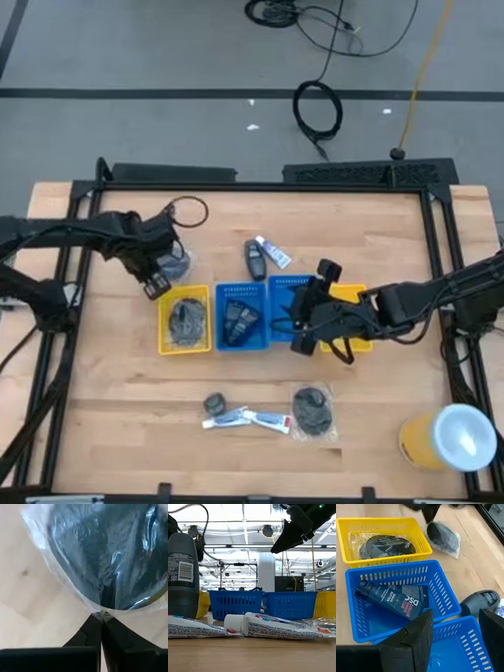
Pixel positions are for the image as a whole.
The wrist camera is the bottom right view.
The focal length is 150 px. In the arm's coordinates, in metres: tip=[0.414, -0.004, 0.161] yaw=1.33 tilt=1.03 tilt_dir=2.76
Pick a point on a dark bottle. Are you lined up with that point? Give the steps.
Dark bottle: at (480, 601)
Spot straight below the gripper: (423, 662)
Gap right in the image ≈ 0.092 m
Gap up in the image ≈ 0.102 m
Image right, in the arm's axes = (cos(yaw), sin(yaw)) = (cos(1.33), sin(1.33)) = (0.238, 0.971)
Image up, in the arm's axes = (-sin(yaw), cos(yaw)) = (-0.971, 0.238)
Move = gap right · image right + gap up · image up = 0.092 · (0.238, 0.971) + 0.102 · (-0.971, 0.238) = (-0.077, 0.114) m
Goal = tip + move = (0.414, -0.004) + (-0.077, 0.114) = (0.337, 0.110) m
Length of the move = √((-0.077)² + 0.114²) = 0.138 m
Lined up (within 0.02 m)? 0.138 ≥ 0.02, so no
